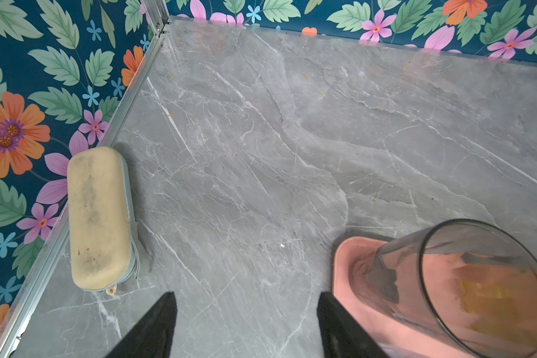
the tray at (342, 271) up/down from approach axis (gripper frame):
Down: 4.9 in
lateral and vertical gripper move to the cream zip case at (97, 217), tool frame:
Left: 7.2 in, down: 2.3 in
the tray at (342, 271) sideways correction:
Right: 4.9 in
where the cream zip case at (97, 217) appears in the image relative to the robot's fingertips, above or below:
Above
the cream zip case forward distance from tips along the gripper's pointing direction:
6.1 in
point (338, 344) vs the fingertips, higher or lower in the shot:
Lower
